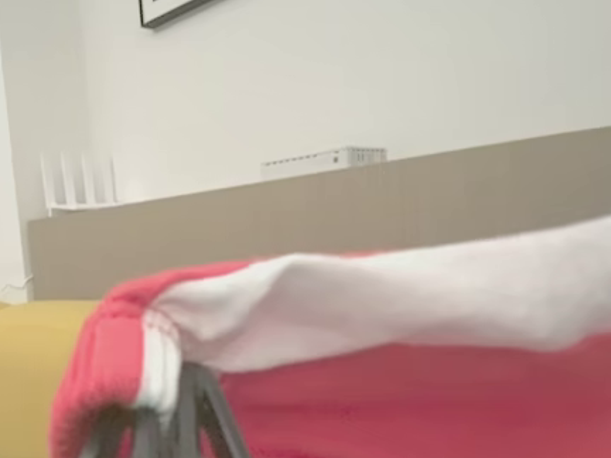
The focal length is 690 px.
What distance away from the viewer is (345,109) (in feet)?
4.828

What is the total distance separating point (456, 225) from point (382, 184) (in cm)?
14.3

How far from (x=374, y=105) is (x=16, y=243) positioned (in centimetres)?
104.8

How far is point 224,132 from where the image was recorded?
1682 mm

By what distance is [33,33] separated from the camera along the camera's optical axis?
191.6cm

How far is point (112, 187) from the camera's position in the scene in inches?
77.48

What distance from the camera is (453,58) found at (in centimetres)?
133.3

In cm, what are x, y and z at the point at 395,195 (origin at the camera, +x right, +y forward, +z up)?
(12.8, 109.6, 4.5)

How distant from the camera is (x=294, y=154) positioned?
1.551 metres

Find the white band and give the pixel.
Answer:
[456,290]

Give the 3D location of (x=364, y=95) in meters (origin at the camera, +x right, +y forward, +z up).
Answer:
(0.106, 1.446, 0.254)

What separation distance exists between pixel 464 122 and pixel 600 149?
42.2 centimetres

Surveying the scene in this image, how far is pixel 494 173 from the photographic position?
993mm

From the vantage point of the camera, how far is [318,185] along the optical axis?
1194 millimetres
